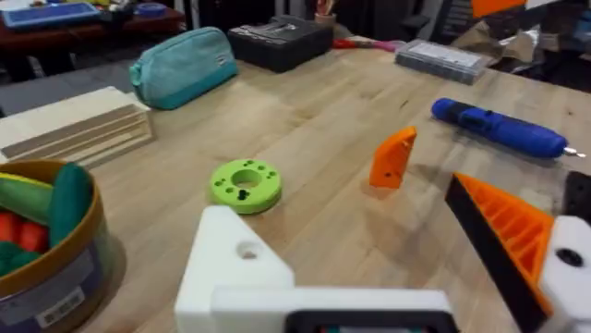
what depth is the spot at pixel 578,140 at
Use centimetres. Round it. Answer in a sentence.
The range from the camera to the spot at pixel 578,140 is 58 cm.
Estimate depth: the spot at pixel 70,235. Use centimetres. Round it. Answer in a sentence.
Relative to the camera, the spot at pixel 70,235 sits at a depth of 23 cm.
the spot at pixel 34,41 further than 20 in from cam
yep
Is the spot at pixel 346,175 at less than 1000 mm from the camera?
yep
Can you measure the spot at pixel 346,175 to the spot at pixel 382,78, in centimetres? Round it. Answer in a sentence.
The spot at pixel 346,175 and the spot at pixel 382,78 are 38 cm apart.
